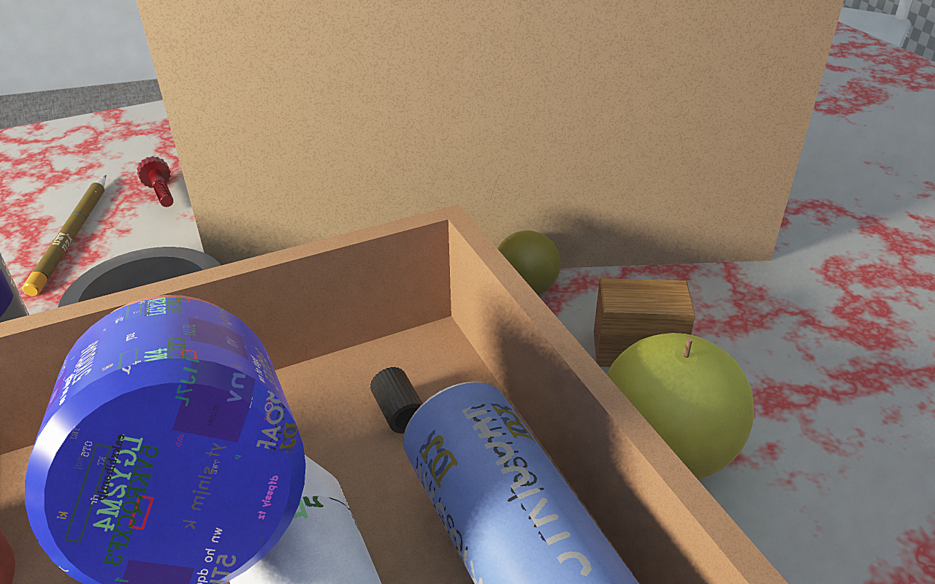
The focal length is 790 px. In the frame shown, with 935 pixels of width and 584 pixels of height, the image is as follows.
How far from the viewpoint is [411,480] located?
39.3 centimetres

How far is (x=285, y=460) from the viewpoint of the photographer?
26.4 centimetres

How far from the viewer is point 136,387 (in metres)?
0.24

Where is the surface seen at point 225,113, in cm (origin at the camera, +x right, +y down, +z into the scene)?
(-14.0, -10.3, 45.5)

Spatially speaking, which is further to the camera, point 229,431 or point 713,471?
point 713,471

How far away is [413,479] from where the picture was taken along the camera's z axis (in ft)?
1.29

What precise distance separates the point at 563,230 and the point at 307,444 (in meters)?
0.22

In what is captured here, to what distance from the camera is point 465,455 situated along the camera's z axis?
324 mm

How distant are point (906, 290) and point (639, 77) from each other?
230 mm

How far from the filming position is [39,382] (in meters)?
0.40

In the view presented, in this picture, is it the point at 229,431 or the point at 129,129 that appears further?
the point at 129,129

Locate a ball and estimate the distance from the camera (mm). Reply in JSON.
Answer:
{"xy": [532, 258], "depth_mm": 482}

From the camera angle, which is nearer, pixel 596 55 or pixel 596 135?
pixel 596 55

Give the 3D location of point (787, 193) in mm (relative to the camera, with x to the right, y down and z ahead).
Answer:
(206, -63, 506)

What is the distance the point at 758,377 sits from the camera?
45.1 centimetres

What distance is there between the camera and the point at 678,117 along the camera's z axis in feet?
1.54

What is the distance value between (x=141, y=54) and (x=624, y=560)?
2999 millimetres

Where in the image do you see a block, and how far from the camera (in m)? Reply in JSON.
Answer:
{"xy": [638, 313], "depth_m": 0.432}

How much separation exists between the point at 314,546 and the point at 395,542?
0.07 m
